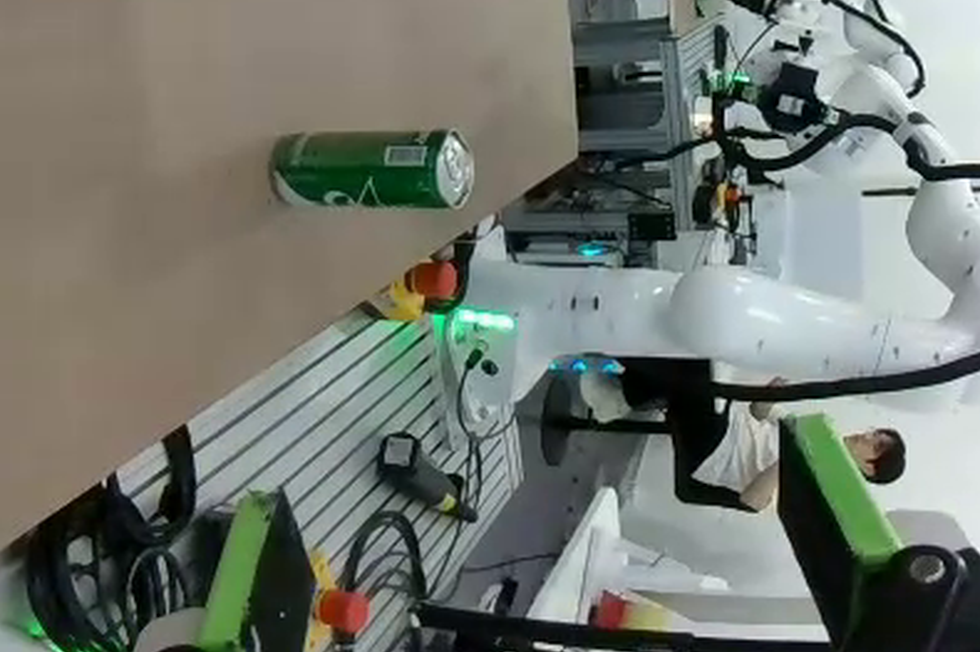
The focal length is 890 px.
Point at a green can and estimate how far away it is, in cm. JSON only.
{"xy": [318, 167], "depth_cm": 59.6}
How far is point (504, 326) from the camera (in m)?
1.19
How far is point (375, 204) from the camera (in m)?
0.60
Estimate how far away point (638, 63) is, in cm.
293.9
